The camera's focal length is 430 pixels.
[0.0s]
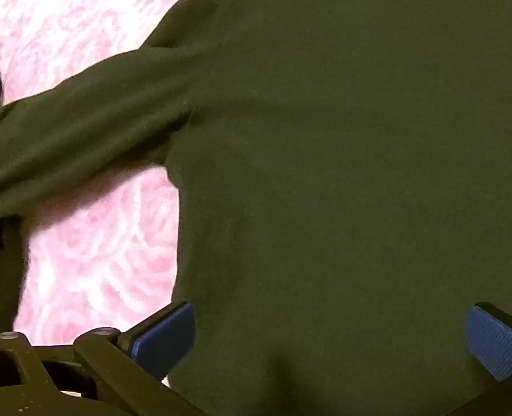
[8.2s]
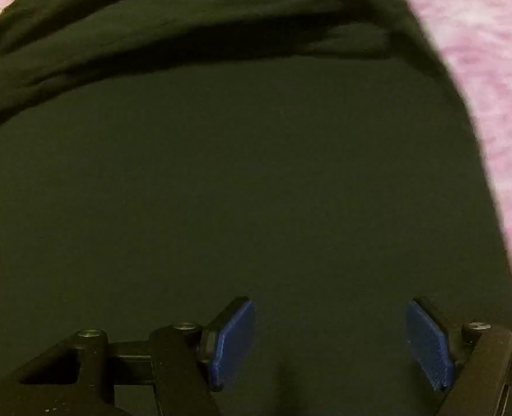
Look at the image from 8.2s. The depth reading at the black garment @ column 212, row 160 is 10 in.
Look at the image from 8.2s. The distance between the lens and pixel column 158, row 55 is 12 in.
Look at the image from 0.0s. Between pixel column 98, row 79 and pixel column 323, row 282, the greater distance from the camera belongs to pixel column 98, row 79.
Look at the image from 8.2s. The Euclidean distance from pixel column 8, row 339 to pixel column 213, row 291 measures 6 in.
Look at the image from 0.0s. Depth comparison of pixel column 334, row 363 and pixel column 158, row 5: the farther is pixel column 158, row 5.
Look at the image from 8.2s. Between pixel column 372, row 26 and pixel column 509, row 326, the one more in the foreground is pixel column 509, row 326.
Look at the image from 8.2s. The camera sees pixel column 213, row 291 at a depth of 9 in.
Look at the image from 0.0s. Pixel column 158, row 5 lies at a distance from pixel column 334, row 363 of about 12 in.
